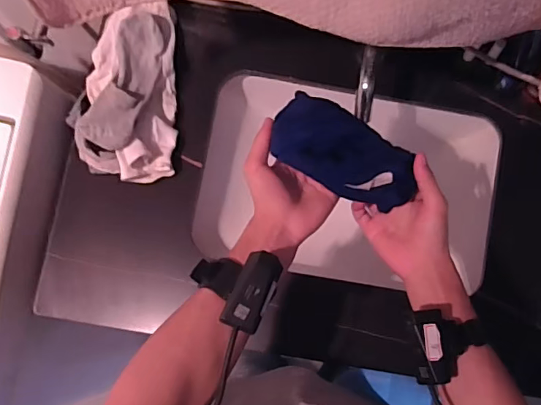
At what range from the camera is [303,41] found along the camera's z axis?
2.454 ft

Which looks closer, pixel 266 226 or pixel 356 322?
pixel 266 226

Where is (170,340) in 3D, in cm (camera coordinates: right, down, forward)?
(-8.3, 12.0, 39.8)

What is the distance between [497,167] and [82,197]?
606mm

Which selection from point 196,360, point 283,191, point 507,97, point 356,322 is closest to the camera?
point 196,360

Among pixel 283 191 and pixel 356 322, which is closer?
pixel 283 191

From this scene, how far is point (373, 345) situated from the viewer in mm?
606

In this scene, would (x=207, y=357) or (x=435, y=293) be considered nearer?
(x=207, y=357)

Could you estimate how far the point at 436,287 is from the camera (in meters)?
0.444

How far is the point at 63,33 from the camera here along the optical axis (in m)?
1.037

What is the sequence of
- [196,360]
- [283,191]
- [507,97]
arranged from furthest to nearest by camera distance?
[507,97] > [283,191] > [196,360]

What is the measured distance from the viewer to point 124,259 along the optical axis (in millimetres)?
701

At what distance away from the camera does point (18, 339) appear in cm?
67.7

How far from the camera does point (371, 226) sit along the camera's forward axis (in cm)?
51.7

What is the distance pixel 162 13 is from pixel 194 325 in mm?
465

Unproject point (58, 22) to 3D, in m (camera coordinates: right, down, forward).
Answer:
(-0.194, -0.164, 0.505)

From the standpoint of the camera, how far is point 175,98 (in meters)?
0.712

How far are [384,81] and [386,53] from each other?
0.124 ft

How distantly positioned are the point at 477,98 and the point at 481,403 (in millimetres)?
479

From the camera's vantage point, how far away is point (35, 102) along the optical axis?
682 millimetres

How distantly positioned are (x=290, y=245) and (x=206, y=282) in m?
0.091

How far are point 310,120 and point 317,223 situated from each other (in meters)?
0.105

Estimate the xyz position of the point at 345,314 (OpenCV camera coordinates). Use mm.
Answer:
(106, 159, 621)
